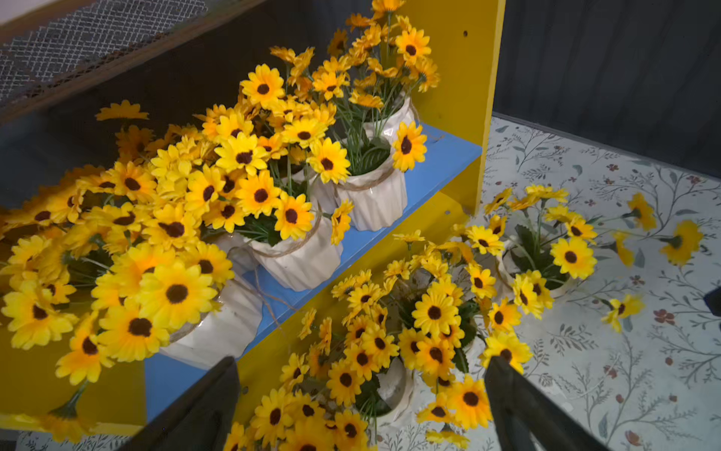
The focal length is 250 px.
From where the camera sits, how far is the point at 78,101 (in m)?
0.35

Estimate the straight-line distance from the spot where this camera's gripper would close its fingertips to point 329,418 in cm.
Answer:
14.5

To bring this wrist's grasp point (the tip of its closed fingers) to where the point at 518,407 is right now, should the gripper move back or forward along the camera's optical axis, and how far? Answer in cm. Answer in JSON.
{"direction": "back", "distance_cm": 2.1}

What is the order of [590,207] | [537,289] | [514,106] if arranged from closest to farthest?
[537,289] < [590,207] < [514,106]

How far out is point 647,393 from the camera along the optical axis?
0.887 feet

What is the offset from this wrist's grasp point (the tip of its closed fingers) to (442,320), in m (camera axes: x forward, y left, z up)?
(0.121, -0.070, -0.026)

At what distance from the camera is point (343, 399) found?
0.776 ft

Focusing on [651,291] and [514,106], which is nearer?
[651,291]

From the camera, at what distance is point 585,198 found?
1.387ft

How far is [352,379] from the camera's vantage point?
0.792 feet

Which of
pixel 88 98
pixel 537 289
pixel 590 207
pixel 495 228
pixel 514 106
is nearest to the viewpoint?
pixel 537 289

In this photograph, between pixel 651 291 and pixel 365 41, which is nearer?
pixel 365 41

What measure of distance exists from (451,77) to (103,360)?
0.42 meters

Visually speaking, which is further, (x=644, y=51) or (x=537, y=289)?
(x=644, y=51)

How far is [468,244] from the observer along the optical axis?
0.29 meters

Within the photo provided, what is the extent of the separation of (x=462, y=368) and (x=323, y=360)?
14.8 centimetres

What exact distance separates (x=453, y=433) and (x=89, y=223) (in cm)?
36.1

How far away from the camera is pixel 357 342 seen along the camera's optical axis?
9.84 inches

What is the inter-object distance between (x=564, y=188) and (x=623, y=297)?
0.19 m

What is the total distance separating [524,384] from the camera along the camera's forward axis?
76 mm

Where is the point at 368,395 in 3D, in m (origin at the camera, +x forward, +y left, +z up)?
(0.274, -0.008, -0.172)

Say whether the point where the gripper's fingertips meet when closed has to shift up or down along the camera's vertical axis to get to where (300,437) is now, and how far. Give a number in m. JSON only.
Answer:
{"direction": "down", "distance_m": 0.089}

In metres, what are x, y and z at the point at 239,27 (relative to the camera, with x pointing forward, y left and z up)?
(0.413, 0.198, 0.302)

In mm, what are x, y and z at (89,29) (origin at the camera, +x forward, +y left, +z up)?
(257, 276, 187)

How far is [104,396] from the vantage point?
0.23 m

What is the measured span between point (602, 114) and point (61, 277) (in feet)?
2.71

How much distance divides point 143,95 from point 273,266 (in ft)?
1.16
